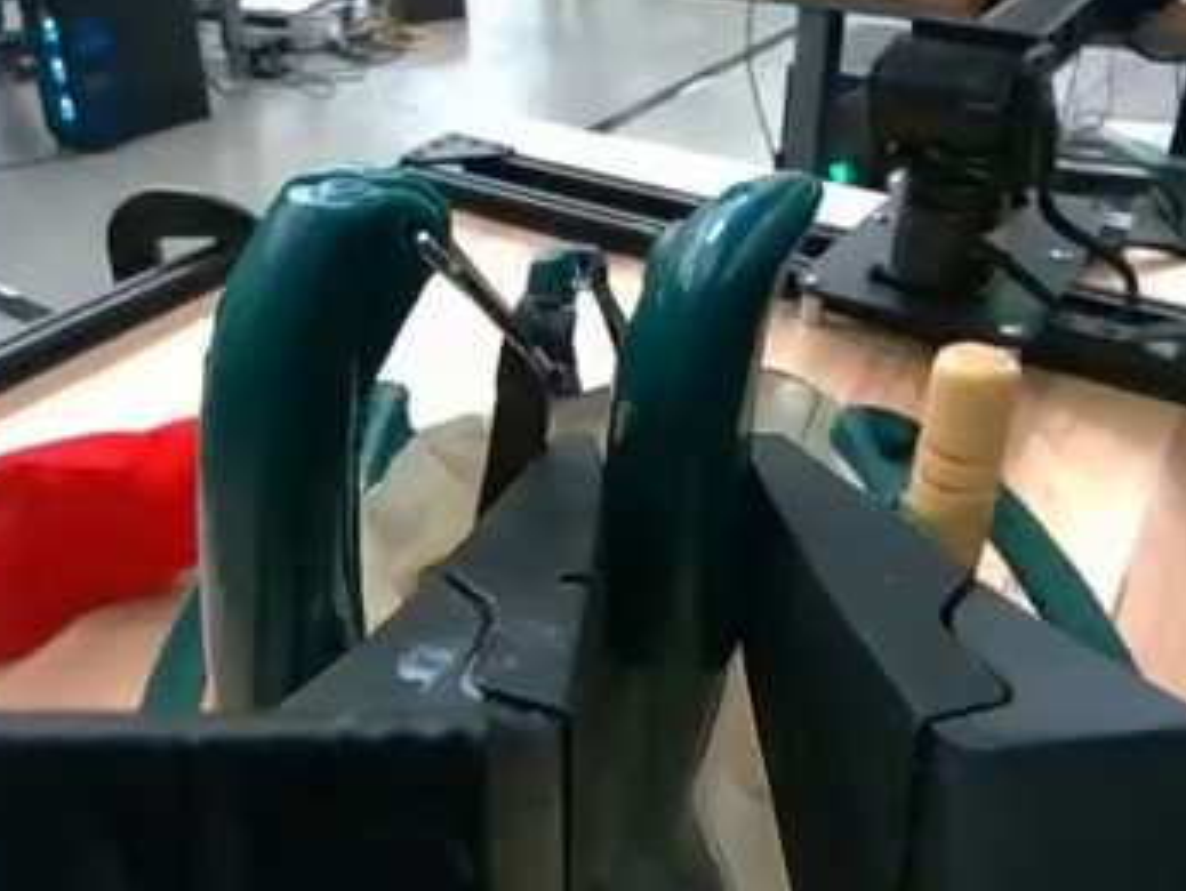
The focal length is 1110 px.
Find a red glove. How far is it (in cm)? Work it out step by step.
Location: (56, 532)
Opposite edges: (12, 454), (86, 612)
Apparent size = √((86 - 12)² + (612 - 454)²) = 174 px
True size ≈ 6.5 cm
Depth = focal length × true size / apparent size = 1110 × 6.5 / 174 = 41.5 cm
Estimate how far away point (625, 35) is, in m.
4.509
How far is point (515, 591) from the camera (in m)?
0.073
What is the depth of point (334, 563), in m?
0.092
